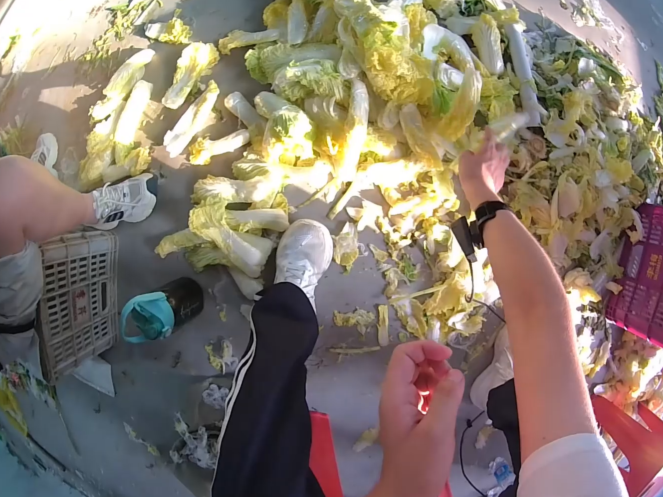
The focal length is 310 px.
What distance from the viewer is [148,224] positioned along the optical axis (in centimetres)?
73.2

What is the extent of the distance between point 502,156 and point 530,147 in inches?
10.12

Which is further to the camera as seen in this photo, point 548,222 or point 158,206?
point 158,206

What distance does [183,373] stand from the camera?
76.1 cm

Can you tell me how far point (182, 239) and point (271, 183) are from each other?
0.26 m

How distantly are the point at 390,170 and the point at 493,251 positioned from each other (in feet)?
1.13

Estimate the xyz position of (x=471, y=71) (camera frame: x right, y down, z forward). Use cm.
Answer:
(26.4, -36.2, 49.0)

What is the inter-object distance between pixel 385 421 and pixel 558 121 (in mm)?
820

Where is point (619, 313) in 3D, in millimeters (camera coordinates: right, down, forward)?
(849, 175, 590)

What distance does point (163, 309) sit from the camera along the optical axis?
0.55 meters

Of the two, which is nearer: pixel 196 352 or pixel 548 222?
pixel 548 222

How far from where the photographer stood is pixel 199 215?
2.133ft

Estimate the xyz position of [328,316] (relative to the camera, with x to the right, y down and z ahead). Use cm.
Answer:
(-0.9, 16.1, 71.6)

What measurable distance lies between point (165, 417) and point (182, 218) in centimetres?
64.7

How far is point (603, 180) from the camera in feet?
1.73

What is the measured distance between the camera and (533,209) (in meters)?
0.65

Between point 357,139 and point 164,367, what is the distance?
818mm

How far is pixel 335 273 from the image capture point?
699 mm

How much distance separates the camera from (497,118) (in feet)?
1.96

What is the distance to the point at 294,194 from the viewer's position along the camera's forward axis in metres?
0.69
